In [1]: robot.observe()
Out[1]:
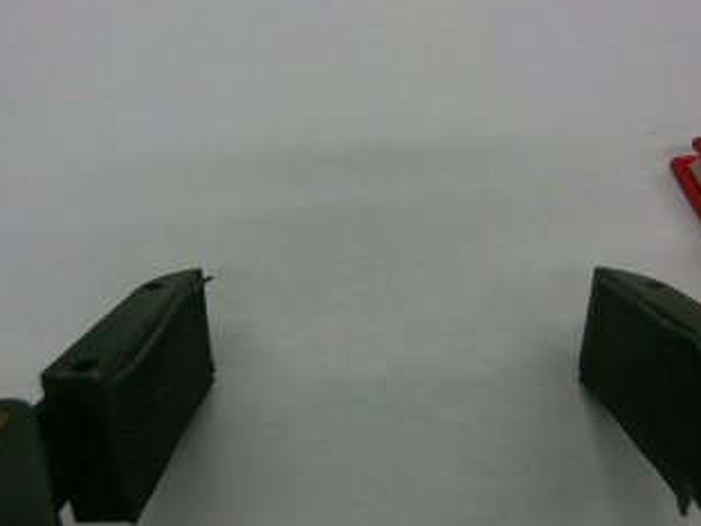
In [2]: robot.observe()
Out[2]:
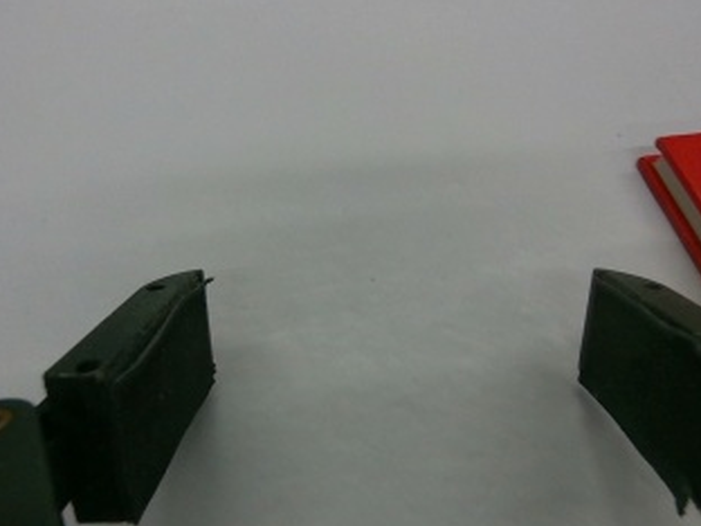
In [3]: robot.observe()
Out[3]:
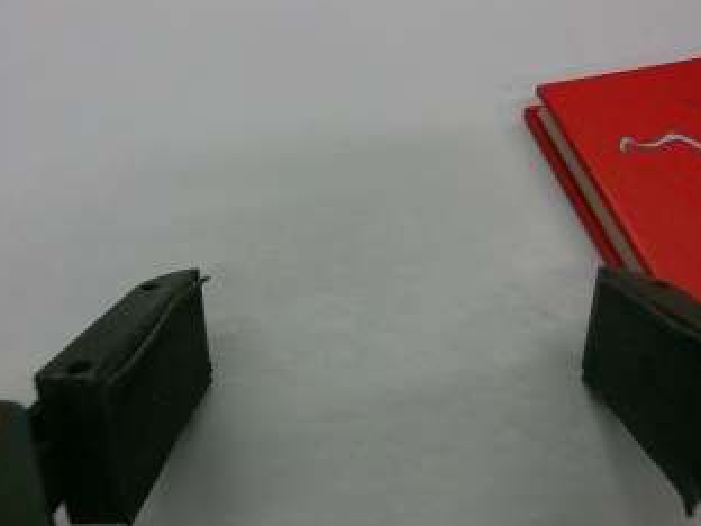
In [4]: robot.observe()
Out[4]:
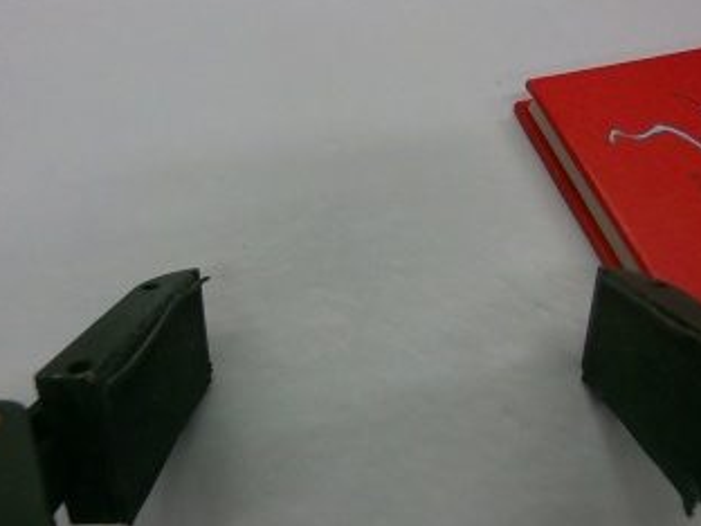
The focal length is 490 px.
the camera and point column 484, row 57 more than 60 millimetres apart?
Yes.

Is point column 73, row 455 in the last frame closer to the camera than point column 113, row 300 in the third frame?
Yes.

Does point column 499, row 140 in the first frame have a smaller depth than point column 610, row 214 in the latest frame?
No.

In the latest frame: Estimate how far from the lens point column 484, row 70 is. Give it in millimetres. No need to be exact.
145 millimetres.

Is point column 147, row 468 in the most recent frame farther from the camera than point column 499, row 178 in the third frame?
No.

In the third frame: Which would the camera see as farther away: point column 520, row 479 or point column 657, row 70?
Point column 657, row 70.

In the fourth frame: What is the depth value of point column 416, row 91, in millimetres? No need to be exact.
141 millimetres.

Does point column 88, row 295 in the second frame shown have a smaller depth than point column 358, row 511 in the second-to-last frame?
No.

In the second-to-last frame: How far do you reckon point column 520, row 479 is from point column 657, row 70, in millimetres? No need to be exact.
110 millimetres.

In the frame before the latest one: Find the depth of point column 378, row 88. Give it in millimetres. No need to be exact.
142 millimetres.

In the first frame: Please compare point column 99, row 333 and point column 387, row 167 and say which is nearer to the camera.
Point column 99, row 333.

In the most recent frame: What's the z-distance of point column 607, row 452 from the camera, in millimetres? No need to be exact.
93 millimetres.

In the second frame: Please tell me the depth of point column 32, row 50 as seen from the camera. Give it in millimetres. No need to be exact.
163 millimetres.

